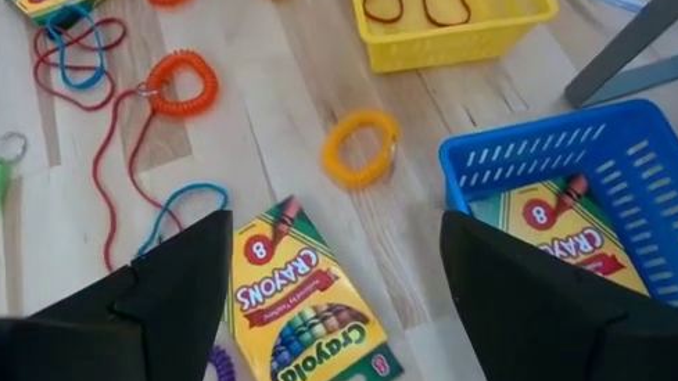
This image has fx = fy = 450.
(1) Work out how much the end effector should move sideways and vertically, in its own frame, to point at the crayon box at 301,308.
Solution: left: 0.006 meters, down: 0.112 meters
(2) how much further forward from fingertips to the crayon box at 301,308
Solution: approximately 0.106 meters
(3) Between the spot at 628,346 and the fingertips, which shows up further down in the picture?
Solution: the spot at 628,346
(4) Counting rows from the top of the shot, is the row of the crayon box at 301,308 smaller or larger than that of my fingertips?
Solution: larger
